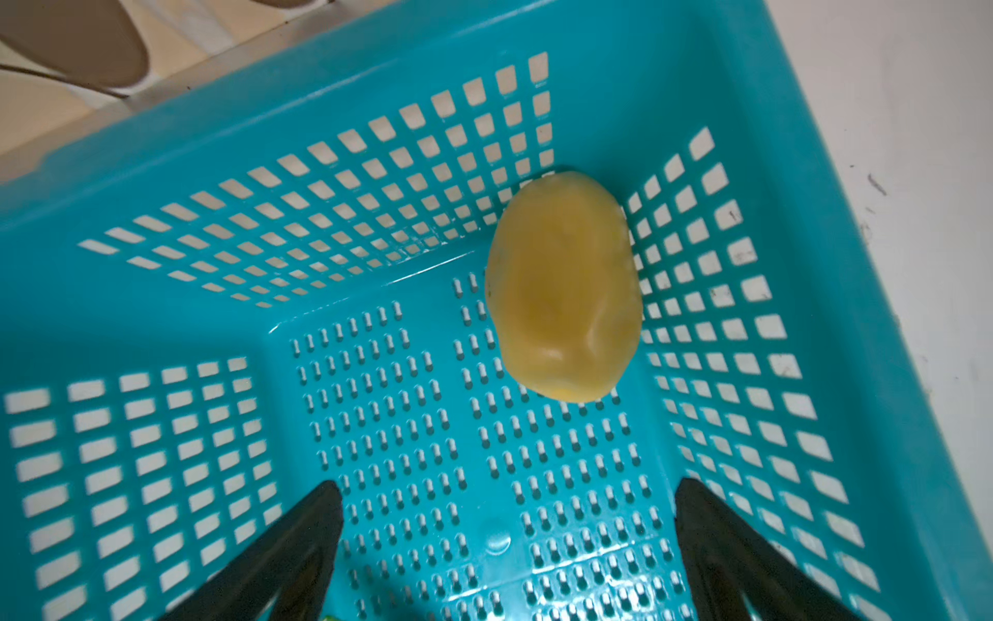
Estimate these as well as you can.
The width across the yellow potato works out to 63 millimetres.
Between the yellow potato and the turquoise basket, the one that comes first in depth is the yellow potato.
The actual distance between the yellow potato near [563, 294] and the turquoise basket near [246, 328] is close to 170 millimetres.
